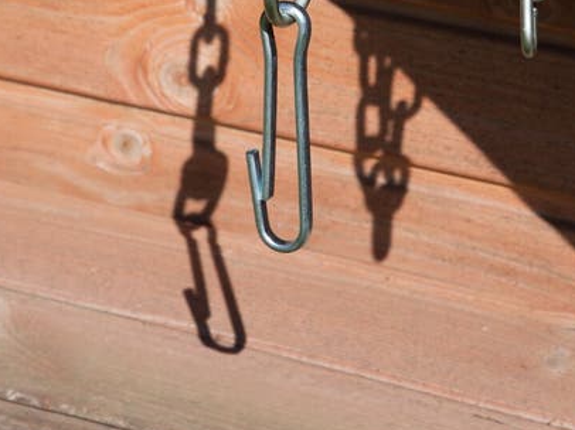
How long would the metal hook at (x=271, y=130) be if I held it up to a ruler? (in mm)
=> ~115mm
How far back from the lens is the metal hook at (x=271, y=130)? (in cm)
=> ~90.0cm
